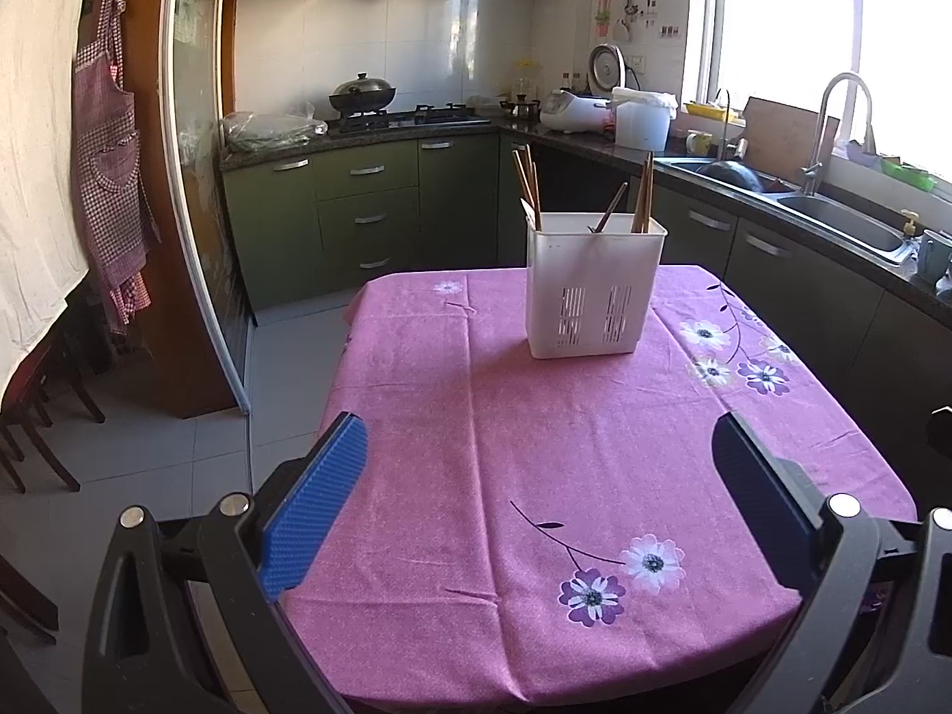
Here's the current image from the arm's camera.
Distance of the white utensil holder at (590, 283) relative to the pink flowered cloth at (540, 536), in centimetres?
Around 25.4cm.

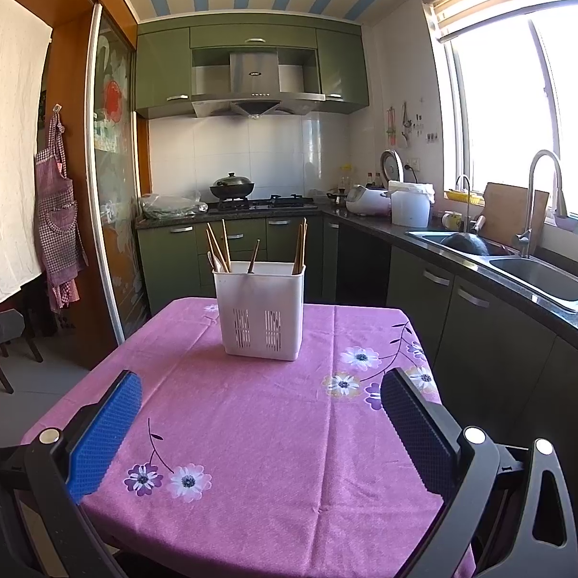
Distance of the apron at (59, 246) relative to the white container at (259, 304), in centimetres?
Around 124.5cm.

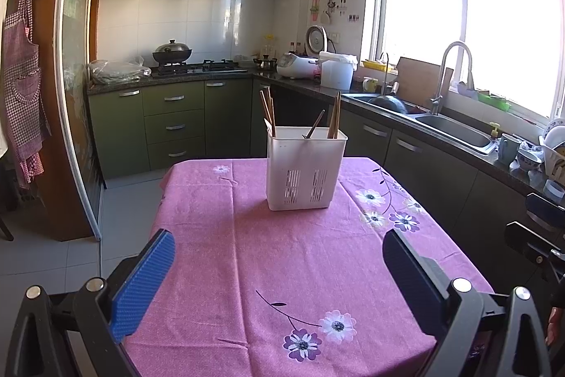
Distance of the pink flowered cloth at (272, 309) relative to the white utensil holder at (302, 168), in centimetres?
Around 25.1cm.

